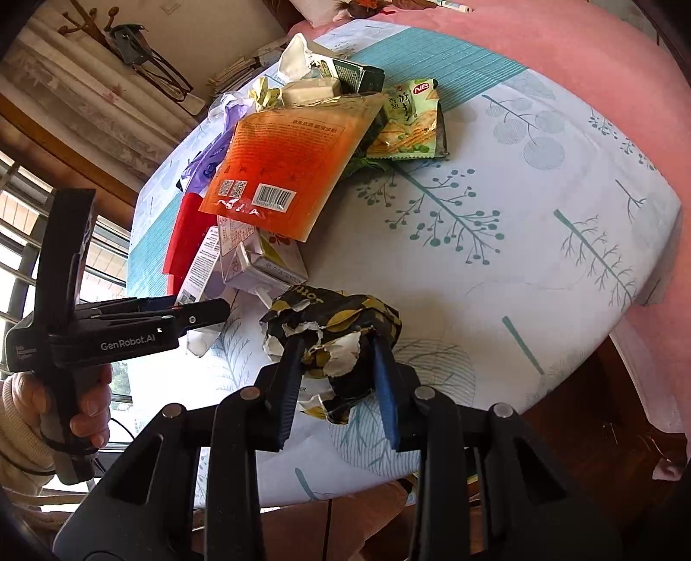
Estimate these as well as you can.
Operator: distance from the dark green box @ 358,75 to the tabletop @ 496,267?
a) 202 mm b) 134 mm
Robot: a
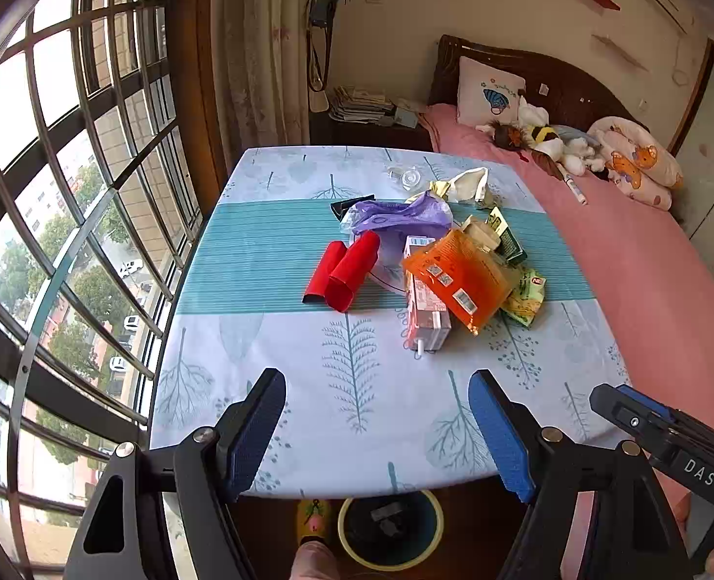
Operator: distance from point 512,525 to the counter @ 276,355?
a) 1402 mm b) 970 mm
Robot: b
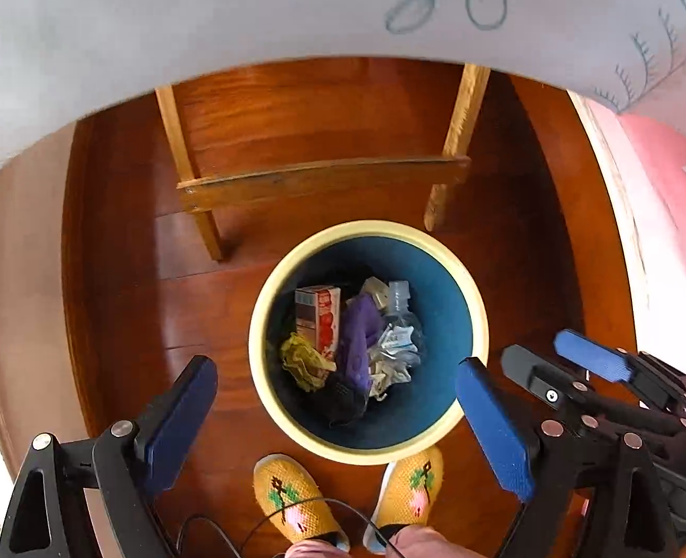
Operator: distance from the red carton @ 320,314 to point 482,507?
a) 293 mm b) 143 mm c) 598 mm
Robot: c
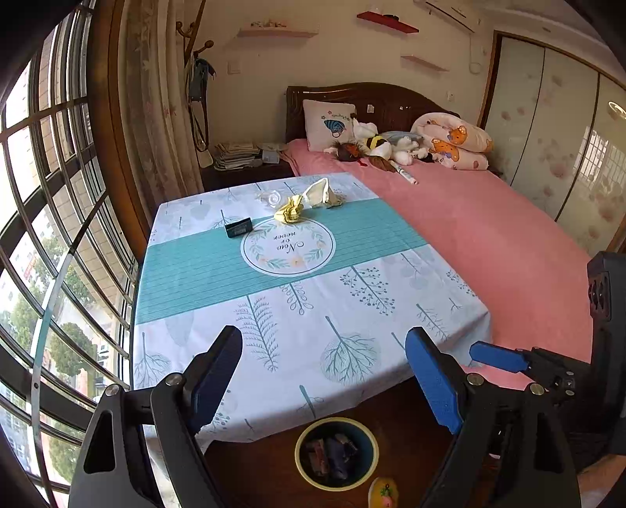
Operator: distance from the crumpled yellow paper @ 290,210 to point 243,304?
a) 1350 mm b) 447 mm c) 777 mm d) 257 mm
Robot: d
